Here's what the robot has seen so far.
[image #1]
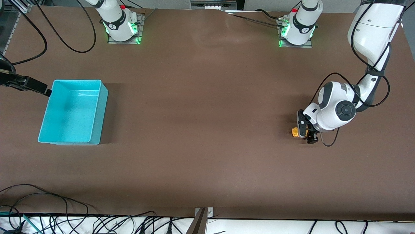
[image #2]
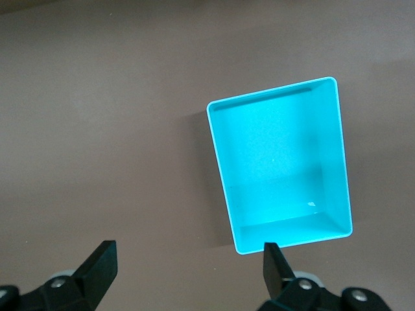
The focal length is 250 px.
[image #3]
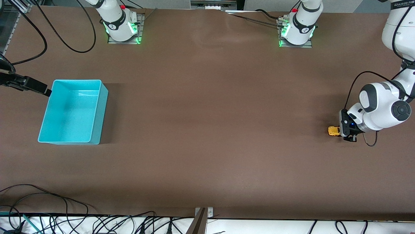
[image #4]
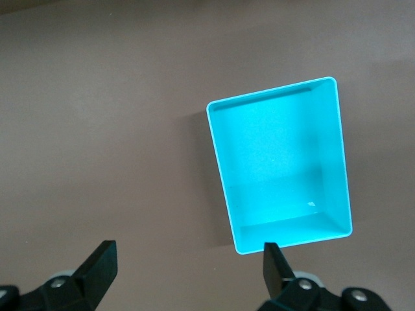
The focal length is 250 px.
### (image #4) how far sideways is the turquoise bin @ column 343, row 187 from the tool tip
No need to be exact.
11 inches right

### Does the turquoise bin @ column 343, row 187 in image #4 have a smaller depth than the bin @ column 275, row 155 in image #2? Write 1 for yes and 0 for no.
1

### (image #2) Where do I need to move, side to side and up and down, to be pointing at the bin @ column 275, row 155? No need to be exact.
7 inches right, then 1 inch up

